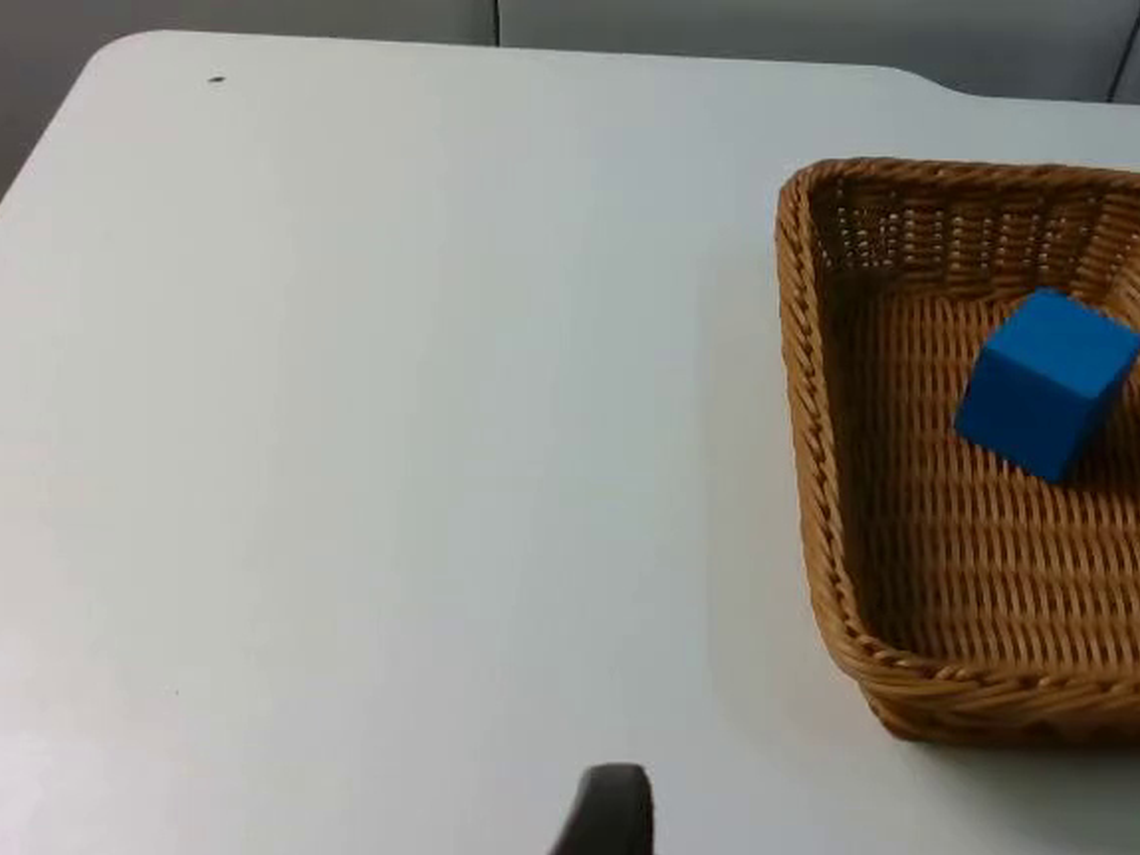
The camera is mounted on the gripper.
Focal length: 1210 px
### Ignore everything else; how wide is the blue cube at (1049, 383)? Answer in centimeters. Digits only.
5.3

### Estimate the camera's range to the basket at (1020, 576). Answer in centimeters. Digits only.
48.7

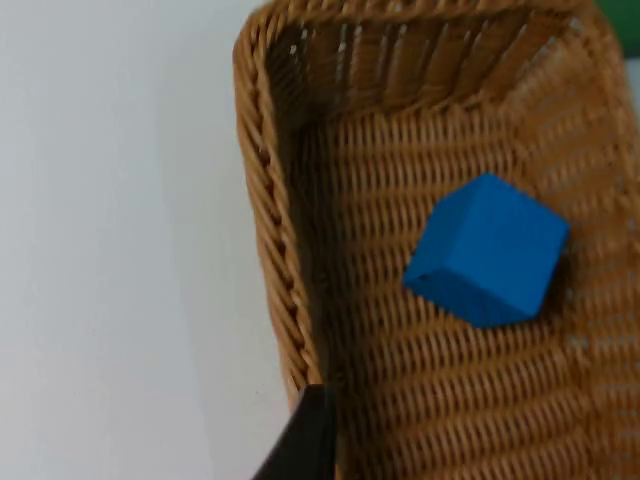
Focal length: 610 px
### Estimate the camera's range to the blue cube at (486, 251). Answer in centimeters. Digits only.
28.1

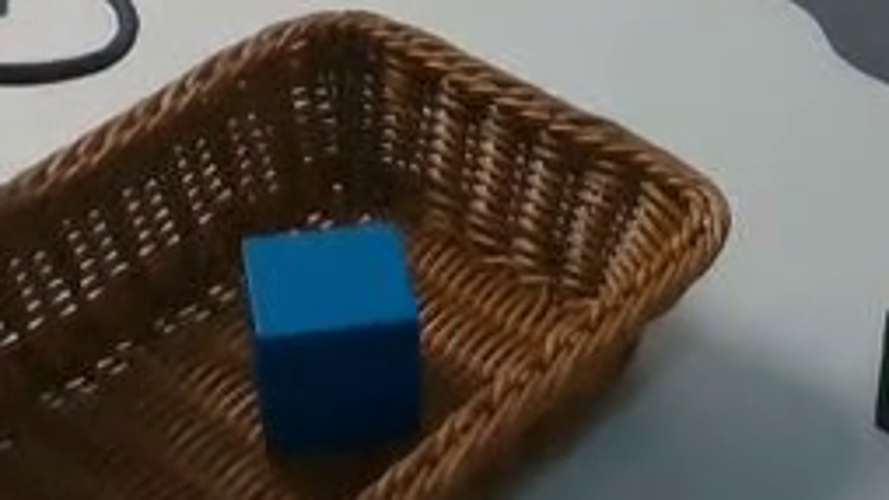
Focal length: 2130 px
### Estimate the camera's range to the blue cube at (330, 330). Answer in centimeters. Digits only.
65.4

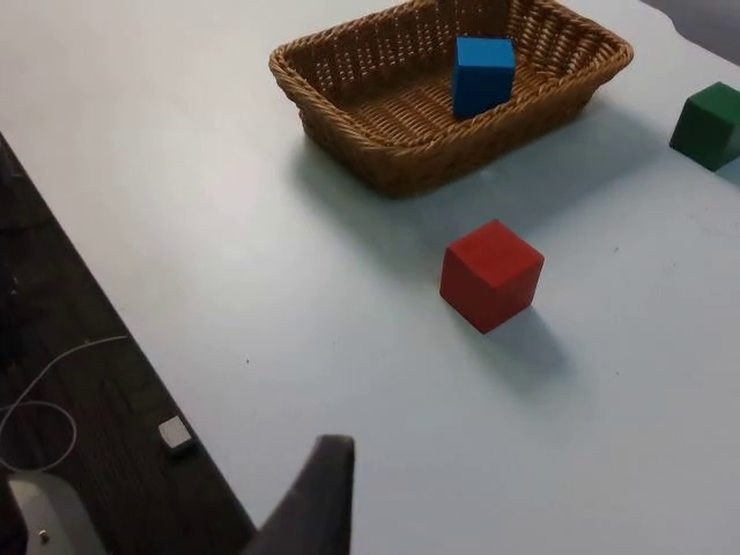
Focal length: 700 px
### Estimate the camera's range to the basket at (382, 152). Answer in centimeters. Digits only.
52.4

